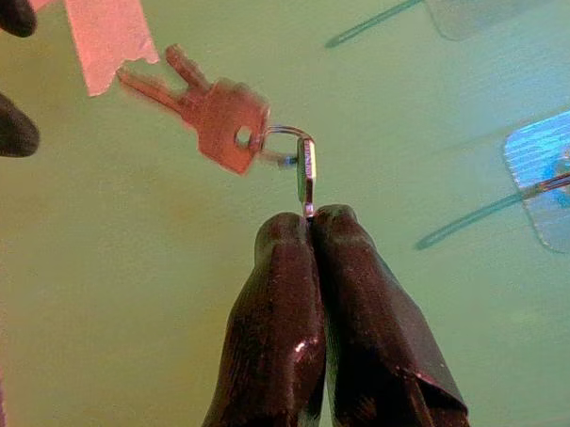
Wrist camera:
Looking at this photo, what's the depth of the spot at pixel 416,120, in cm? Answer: 17.7 centimeters
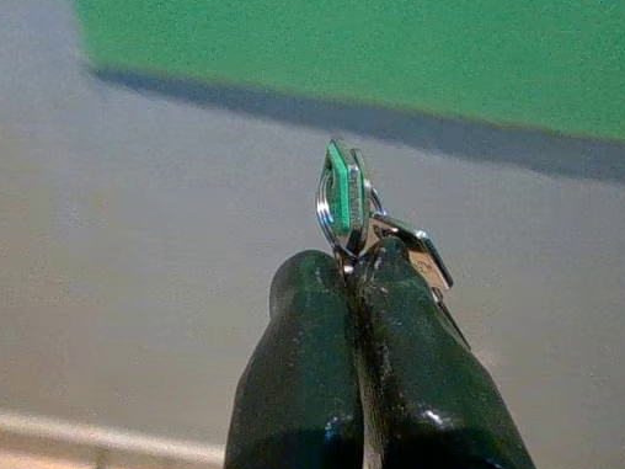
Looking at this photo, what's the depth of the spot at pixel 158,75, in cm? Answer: 30.9 centimeters
